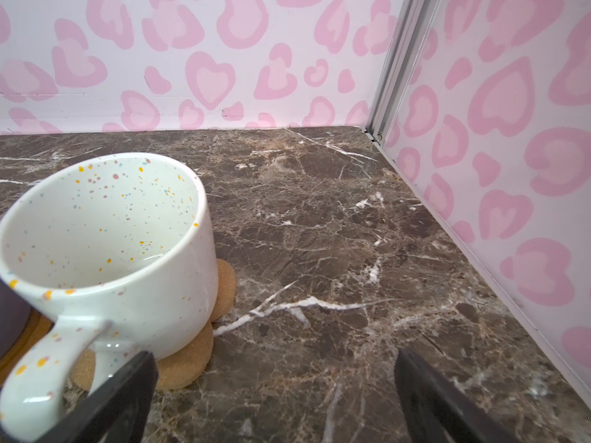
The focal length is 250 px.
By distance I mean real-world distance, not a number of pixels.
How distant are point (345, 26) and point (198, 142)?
26.8 cm

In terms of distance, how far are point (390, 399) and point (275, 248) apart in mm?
137

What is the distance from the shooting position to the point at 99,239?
153mm

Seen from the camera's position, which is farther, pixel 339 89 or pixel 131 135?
pixel 339 89

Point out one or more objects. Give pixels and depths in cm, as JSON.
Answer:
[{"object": "paw coaster", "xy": [190, 360], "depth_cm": 15.9}, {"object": "speckled cup", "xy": [105, 237], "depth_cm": 15.6}]

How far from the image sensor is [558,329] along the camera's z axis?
0.869 feet

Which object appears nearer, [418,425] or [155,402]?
[418,425]

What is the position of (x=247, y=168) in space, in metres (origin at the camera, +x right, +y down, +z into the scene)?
(-0.064, -0.065, 0.322)

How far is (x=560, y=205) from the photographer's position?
0.258 metres

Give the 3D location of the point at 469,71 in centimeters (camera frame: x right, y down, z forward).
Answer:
(21.3, -17.4, 32.9)

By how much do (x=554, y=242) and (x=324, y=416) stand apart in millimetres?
272

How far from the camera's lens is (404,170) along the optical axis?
0.450 meters

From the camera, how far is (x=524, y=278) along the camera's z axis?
290mm

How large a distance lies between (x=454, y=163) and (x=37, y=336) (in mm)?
462

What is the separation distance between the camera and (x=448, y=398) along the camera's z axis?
72 millimetres

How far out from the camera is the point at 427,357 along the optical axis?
191 mm

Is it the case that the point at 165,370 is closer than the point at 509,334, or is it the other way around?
the point at 165,370

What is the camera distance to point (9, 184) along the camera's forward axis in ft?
0.830
